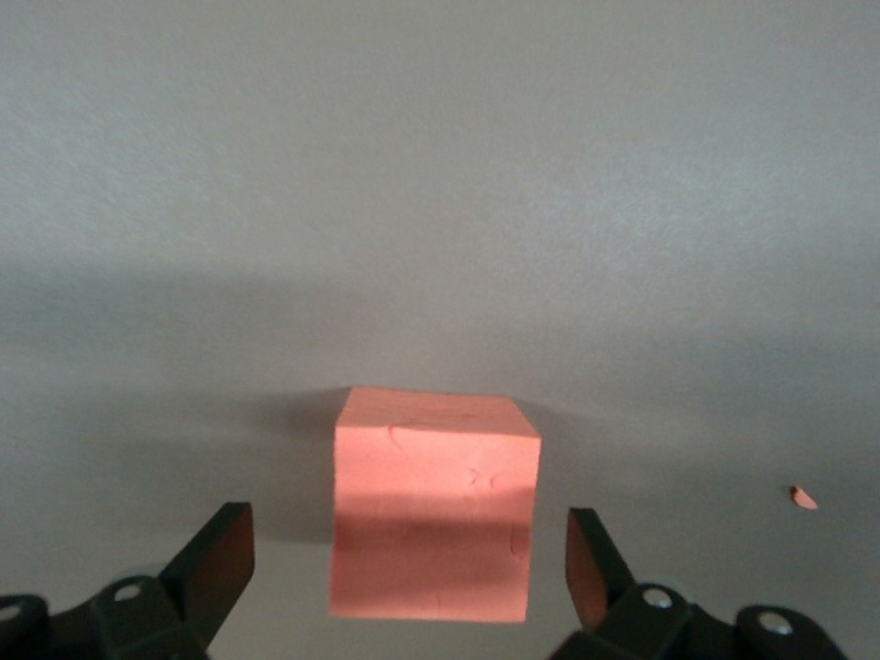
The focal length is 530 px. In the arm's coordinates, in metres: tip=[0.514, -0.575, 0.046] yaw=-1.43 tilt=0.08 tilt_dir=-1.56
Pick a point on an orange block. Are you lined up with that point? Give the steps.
Orange block: at (433, 510)
Going straight down, the gripper lands at: (410, 537)
Offset right in the image ~ 0.007 m
Offset up in the image ~ 0.014 m
Image right, in the arm's axes = (cos(yaw), sin(yaw)) = (cos(-1.43), sin(-1.43)) = (0.140, -0.990)
Image up, in the arm's axes = (-sin(yaw), cos(yaw)) = (0.990, 0.140)
Move = offset right * image right + offset up * image up = 0.007 * (0.140, -0.990) + 0.014 * (0.990, 0.140) = (0.015, -0.005) m
New position = tip + move = (0.514, -0.575) + (0.015, -0.005) = (0.529, -0.580) m
Distance to move = sqrt(0.015**2 + (-0.005)**2) = 0.016 m
Lined up (within 0.02 m)? 0.016 < 0.02, so yes
